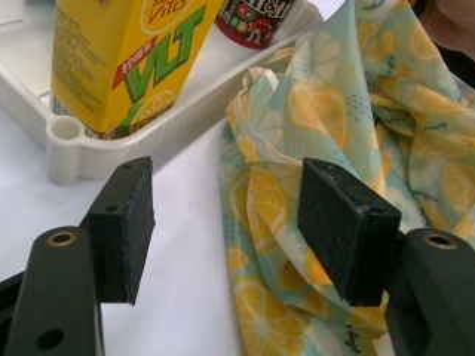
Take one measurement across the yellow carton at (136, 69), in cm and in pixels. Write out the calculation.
Actual size ≈ 7.1 cm
Edges: (52, 69), (189, 69)
Apparent size = 189 - 52 = 137 px
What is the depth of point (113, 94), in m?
0.14
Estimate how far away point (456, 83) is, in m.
0.28
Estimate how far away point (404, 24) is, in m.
0.24
